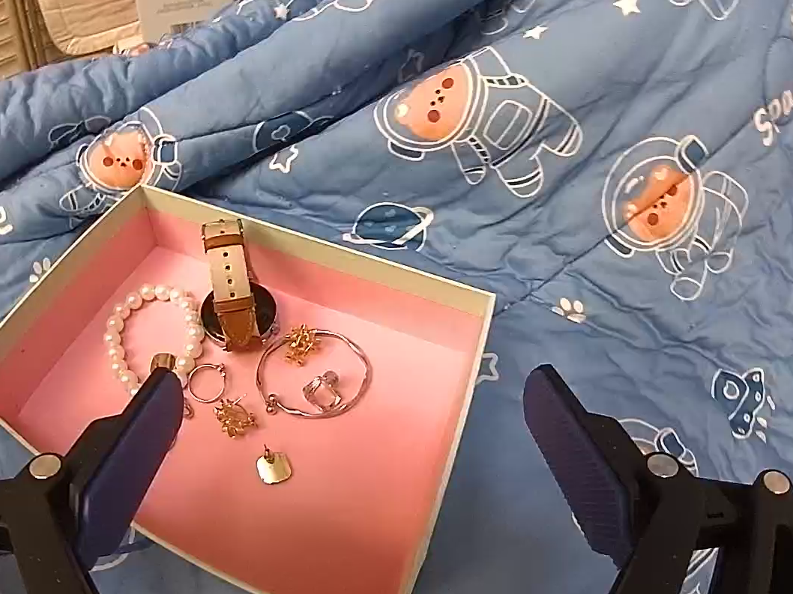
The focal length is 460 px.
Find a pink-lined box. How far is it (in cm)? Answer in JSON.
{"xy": [333, 543], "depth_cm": 15.9}
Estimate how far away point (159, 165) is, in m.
0.264
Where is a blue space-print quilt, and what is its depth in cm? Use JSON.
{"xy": [537, 97], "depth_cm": 21.7}
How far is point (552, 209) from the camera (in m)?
0.250
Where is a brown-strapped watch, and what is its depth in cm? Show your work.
Pixel: (237, 313)
Endpoints: (238, 219), (238, 350)
Size in pixels = 350 - 219 = 131 px
Physical size: about 5.9 cm
Distance from the camera = focal length * physical size / size in pixels = 460 * 5.9 / 131 = 20.7 cm
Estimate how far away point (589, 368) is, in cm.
21.8
